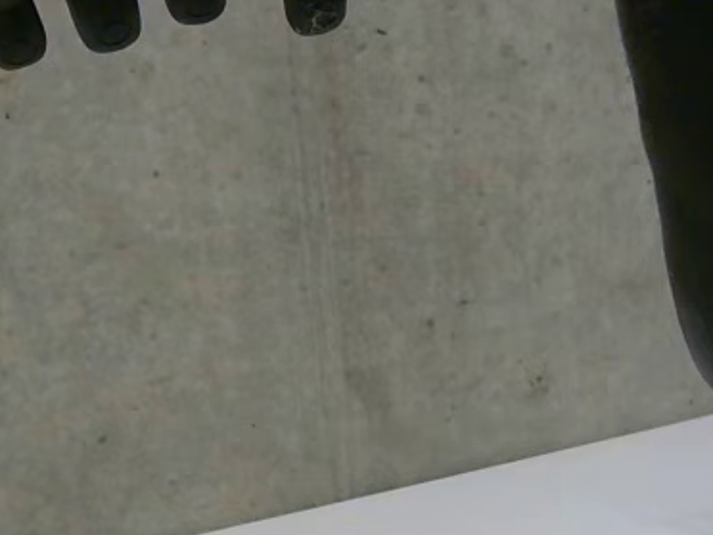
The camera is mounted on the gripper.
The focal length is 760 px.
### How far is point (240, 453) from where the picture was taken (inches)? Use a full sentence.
The z-distance from the camera to point (240, 453) is 27 inches.

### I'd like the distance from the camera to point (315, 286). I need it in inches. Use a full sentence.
Seen from the camera, point (315, 286) lies at a depth of 27 inches.

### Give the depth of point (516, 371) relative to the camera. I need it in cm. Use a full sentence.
The distance between the lens and point (516, 371) is 76 centimeters.

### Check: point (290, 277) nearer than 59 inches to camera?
yes

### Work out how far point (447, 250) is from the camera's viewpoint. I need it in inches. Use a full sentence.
The distance between the lens and point (447, 250) is 28 inches.

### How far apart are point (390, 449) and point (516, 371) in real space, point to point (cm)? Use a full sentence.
A string stretched from point (390, 449) to point (516, 371) would measure 15 centimeters.

